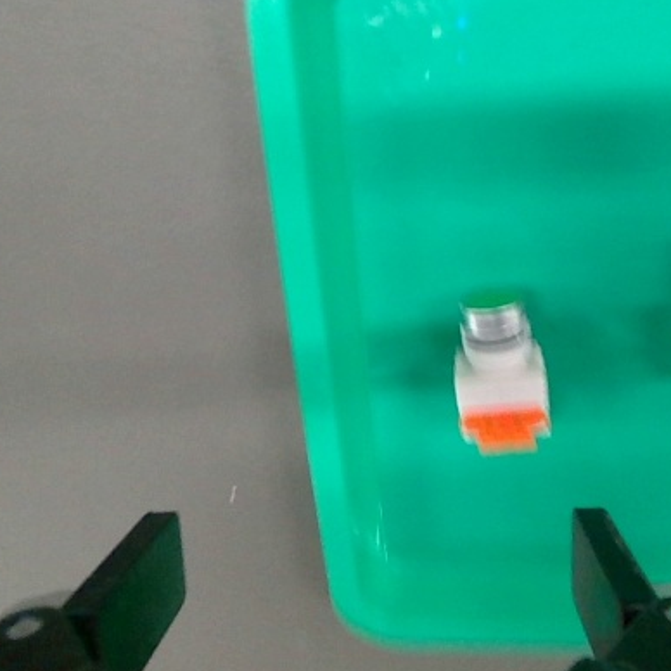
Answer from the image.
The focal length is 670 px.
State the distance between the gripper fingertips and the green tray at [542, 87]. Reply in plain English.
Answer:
About 17.6cm straight-line.
